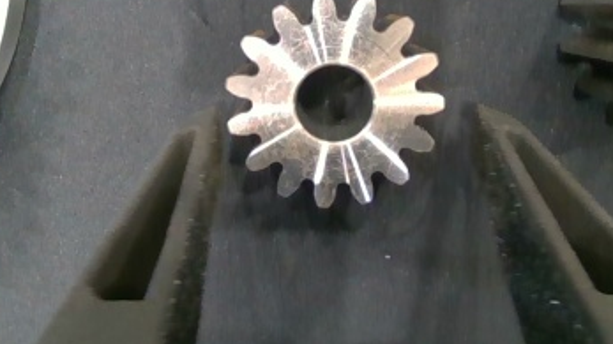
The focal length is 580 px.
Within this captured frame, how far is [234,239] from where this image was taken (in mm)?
143

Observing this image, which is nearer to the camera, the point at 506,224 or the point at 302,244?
the point at 506,224

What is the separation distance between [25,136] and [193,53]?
0.153ft

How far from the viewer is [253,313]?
149mm

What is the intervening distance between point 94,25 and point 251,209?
5.7 cm

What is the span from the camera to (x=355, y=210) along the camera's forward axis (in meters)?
0.141

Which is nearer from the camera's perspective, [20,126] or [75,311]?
[75,311]

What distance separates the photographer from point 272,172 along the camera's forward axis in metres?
0.138

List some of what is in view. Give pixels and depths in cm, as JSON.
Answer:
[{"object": "smaller gear", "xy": [334, 99], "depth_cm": 12.6}]

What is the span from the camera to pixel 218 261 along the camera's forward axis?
14.5 centimetres

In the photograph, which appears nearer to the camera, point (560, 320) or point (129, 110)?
point (560, 320)

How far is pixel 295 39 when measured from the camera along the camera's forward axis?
0.346ft

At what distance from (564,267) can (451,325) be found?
0.234 ft

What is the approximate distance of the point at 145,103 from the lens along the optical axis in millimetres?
134

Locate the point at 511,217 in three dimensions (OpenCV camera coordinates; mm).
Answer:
(35, 8, 100)

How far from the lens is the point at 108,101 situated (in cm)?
13.4

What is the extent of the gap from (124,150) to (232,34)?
0.127 ft

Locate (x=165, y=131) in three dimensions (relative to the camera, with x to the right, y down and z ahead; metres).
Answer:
(-0.034, -0.010, 0.136)
